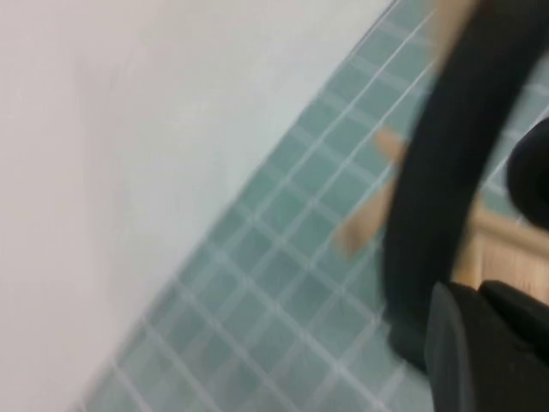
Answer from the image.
How far is the spot at (329, 131) from where the picture was taken, in metres? Digits only.
0.545
How far is the spot at (316, 377) from where the picture was taken, in metres? Digits only.
0.434
How far is the spot at (159, 104) from where the picture was taken, in metres? Digits only.
0.428
How far is the spot at (322, 390) from where the picture was taken, in metres? Digits only.
0.427
How far is the spot at (486, 345) from where the picture was taken, in metres? Digits only.
0.084
How far is the spot at (368, 196) from where the picture was taken, in metres? Digits only.
0.489
Let me know the depth of the spot at (95, 191). (Unit: metres) Digits only.
0.422
